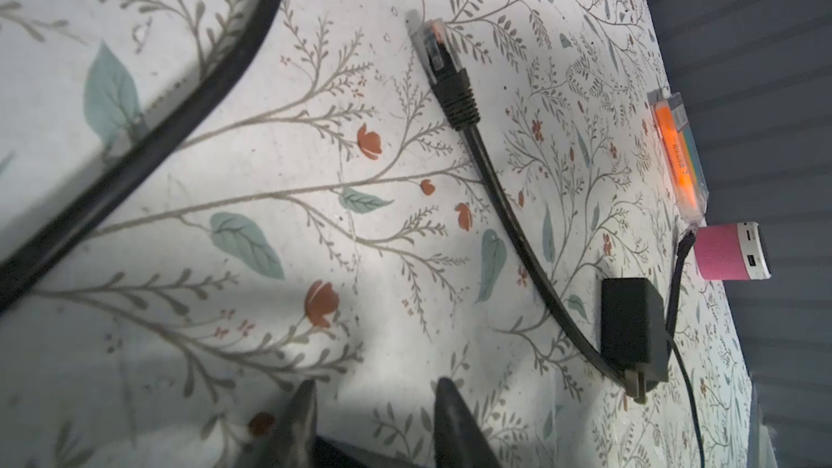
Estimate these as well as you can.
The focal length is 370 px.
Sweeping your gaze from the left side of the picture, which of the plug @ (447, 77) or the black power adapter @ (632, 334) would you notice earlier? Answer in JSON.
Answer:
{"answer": "the plug"}
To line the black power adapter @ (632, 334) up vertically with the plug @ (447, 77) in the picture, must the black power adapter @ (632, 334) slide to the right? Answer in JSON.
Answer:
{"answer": "no"}
